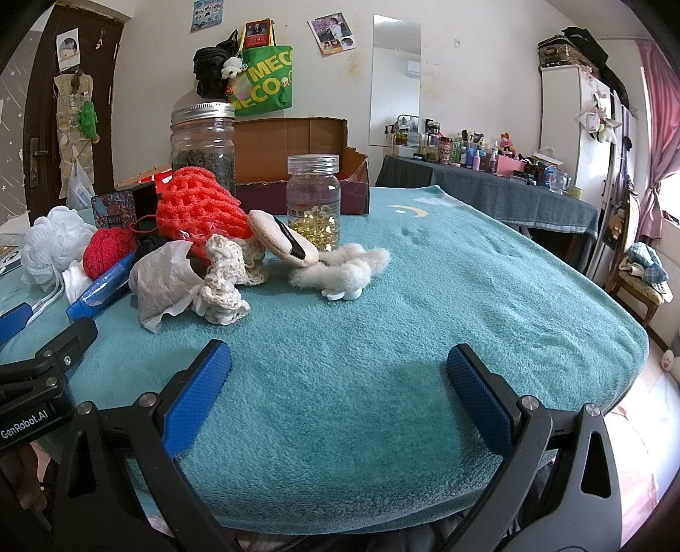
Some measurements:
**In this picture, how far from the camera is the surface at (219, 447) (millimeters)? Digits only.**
68

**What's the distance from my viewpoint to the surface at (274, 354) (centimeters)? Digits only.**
11.2

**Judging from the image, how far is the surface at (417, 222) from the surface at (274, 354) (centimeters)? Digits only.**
25.1

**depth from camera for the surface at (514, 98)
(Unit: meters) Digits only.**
1.218

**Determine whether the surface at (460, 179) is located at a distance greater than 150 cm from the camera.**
No.

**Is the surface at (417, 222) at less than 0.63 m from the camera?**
Yes.

